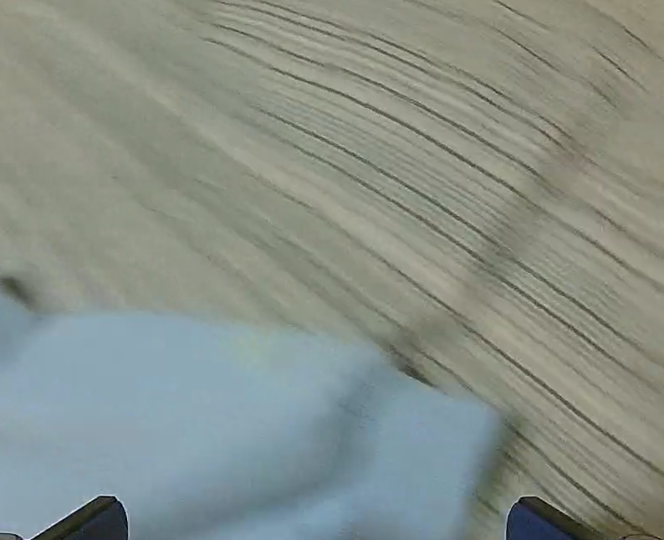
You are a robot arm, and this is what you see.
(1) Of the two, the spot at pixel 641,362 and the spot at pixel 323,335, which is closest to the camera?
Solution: the spot at pixel 641,362
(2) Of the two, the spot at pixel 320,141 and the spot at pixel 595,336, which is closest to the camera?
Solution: the spot at pixel 595,336
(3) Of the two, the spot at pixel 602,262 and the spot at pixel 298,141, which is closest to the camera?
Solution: the spot at pixel 602,262
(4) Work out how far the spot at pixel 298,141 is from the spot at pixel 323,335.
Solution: roughly 10.3 centimeters
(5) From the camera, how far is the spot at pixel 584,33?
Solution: roughly 26.8 centimeters
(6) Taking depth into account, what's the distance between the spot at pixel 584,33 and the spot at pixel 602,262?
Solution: roughly 11.8 centimeters
